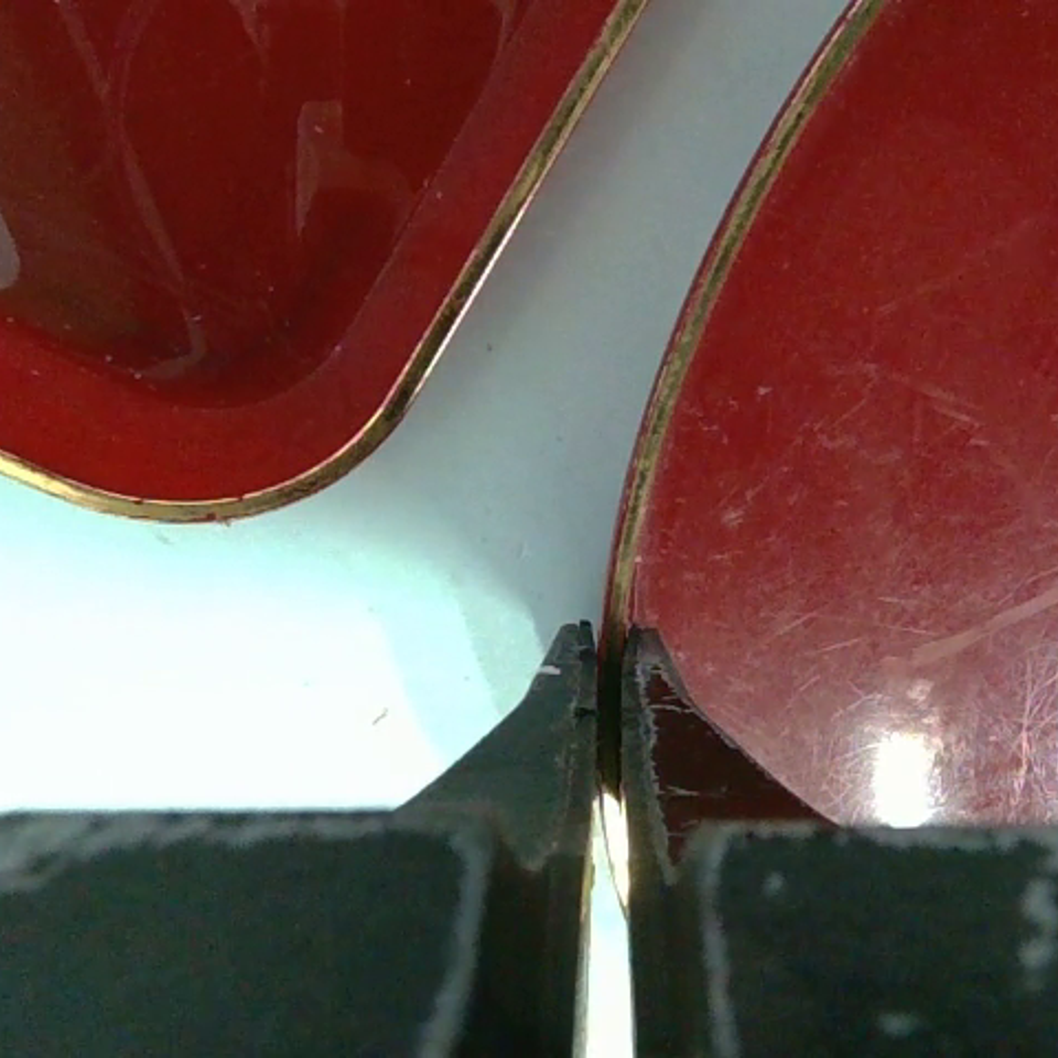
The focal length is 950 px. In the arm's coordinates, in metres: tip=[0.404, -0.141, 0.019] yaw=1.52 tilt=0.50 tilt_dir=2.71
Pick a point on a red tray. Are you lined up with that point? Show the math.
Red tray: at (126, 331)
Spot straight below the gripper: (610, 636)
Gap right in the image ≈ -0.063 m
Gap up in the image ≈ 0.052 m
Image right, in the arm's axes = (cos(yaw), sin(yaw)) = (cos(1.52), sin(1.52)) = (0.051, 0.999)
Image up, in the arm's axes = (-sin(yaw), cos(yaw)) = (-0.999, 0.051)
Move = gap right * image right + gap up * image up = -0.063 * (0.051, 0.999) + 0.052 * (-0.999, 0.051) = (-0.055, -0.060) m
Target = tip + move = (0.404, -0.141) + (-0.055, -0.060) = (0.349, -0.201) m
Distance to move = sqrt((-0.055)^2 + (-0.060)^2) = 0.081 m
Lined up (within 0.02 m)? 0.081 >= 0.02, so no
